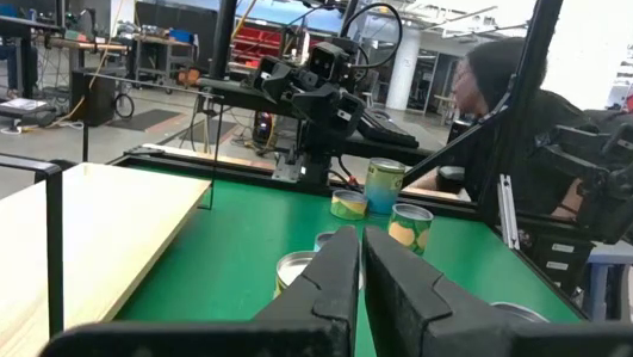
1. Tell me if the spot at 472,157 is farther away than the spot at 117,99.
nope
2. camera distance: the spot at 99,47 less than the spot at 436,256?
nope
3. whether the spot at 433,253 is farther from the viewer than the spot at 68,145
nope
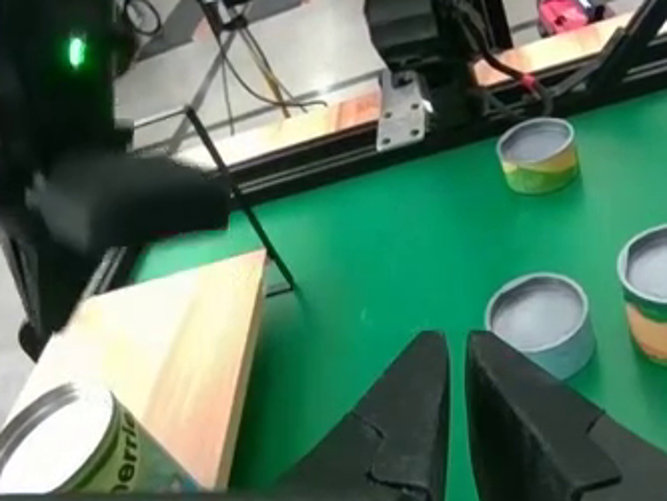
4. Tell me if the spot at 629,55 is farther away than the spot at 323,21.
nope
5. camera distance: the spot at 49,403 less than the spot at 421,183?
yep
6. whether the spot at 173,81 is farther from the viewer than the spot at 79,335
yep
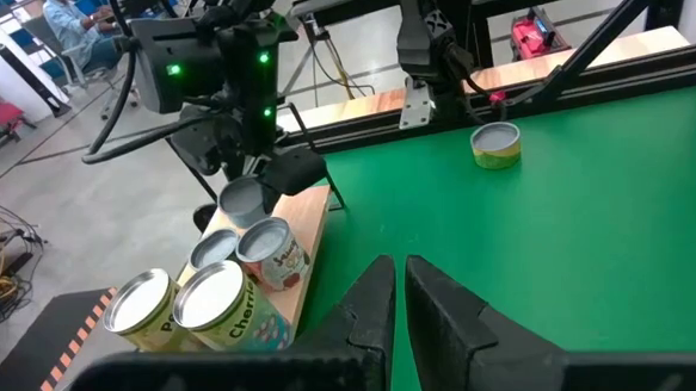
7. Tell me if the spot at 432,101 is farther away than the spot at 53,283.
nope
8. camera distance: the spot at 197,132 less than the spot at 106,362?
nope
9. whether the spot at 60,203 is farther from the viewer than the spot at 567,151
yep
